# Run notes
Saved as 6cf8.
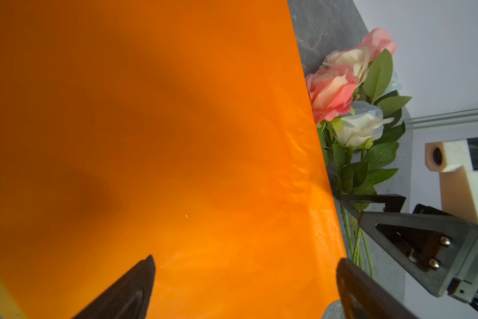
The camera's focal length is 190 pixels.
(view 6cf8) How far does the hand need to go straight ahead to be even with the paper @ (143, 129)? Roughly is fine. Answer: Approximately 0.07 m.
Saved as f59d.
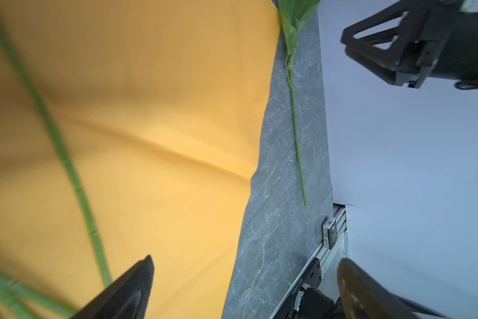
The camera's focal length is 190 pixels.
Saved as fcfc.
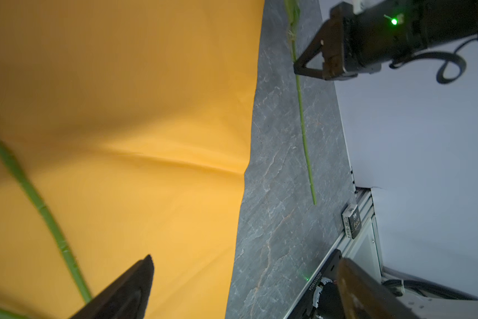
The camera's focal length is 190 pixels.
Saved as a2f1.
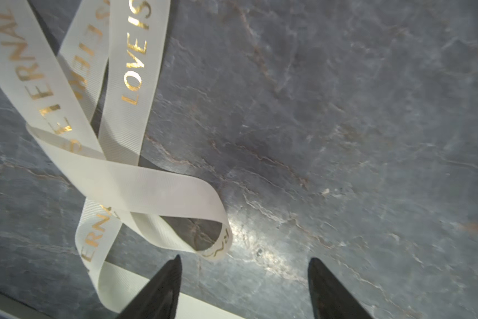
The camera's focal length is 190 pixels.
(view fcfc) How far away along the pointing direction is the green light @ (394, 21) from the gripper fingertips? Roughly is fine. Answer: Approximately 0.15 m.
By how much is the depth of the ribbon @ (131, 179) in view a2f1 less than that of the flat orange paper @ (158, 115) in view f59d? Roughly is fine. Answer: 0.08 m.
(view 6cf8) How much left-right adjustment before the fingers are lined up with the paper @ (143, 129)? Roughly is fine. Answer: Left by 0.07 m.
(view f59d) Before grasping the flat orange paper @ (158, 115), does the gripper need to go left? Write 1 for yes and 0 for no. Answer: 1
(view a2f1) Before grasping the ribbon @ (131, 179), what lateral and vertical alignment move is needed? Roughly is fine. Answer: Left by 0.06 m, up by 0.03 m.
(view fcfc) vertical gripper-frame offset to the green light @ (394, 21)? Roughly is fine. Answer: Up by 0.12 m.
